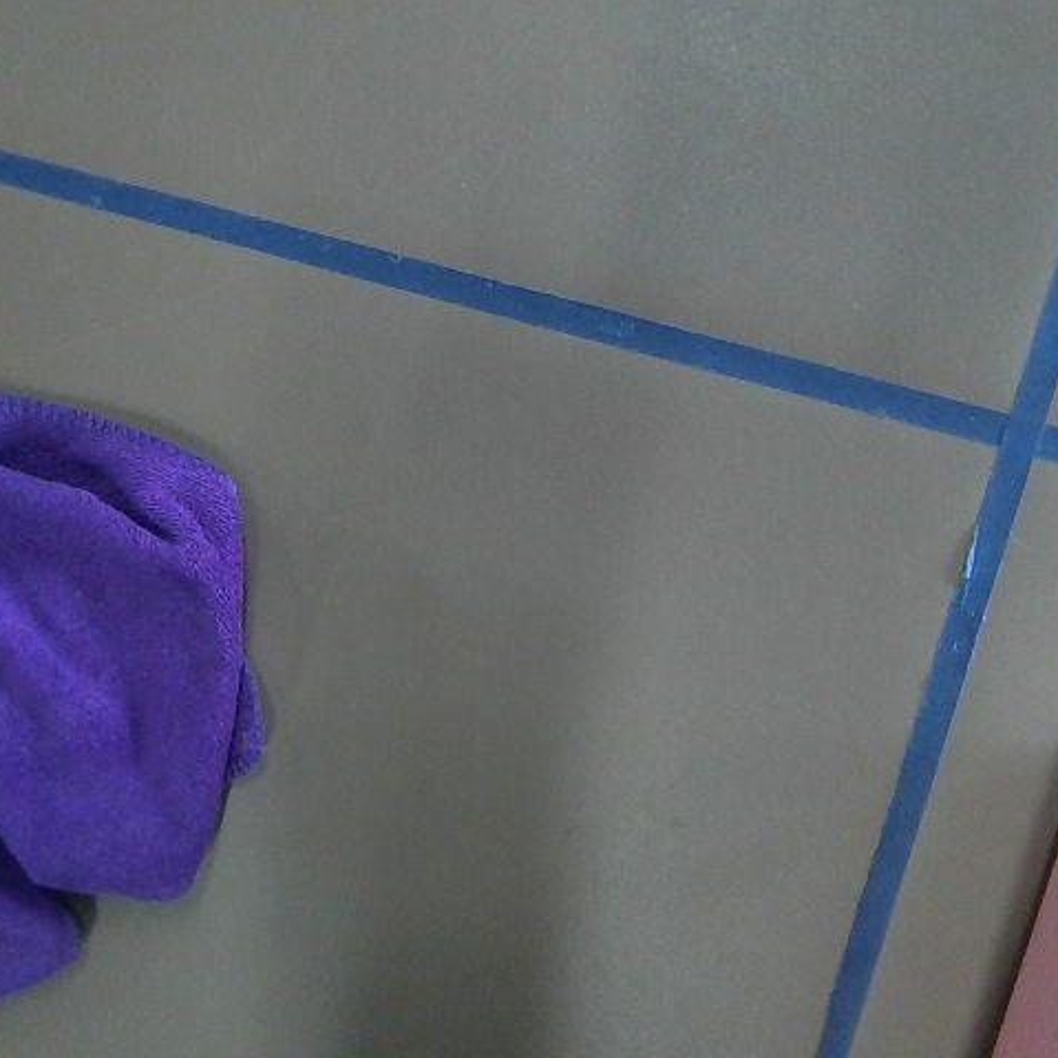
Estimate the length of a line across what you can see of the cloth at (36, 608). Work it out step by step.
Real size: about 18.2 cm
Edge pixels: (36, 403), (36, 981)
Size in the image = 981 - 403 = 578 px
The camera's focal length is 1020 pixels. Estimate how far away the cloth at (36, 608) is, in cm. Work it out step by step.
Depth = focal length * real size / size in the image = 1020 * 18.2 / 578 = 32.1 cm
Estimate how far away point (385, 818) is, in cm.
31.8
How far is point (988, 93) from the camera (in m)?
0.290
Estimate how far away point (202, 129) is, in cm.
31.4
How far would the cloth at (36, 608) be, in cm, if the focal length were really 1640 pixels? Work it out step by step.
Depth = focal length * real size / size in the image = 1640 * 18.2 / 578 = 51.6 cm
